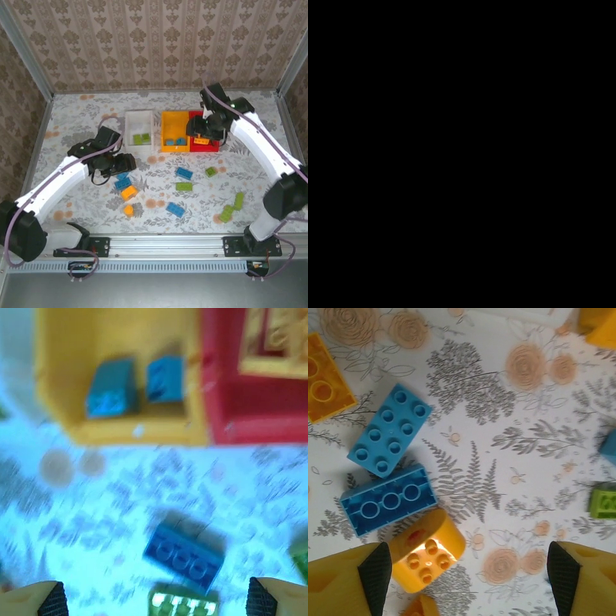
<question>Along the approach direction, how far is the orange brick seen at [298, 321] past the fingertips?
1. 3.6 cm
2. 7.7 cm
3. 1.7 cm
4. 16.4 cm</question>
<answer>4</answer>
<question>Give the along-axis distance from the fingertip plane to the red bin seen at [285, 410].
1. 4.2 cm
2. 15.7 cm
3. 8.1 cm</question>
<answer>2</answer>
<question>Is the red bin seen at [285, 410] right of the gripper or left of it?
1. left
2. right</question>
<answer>2</answer>
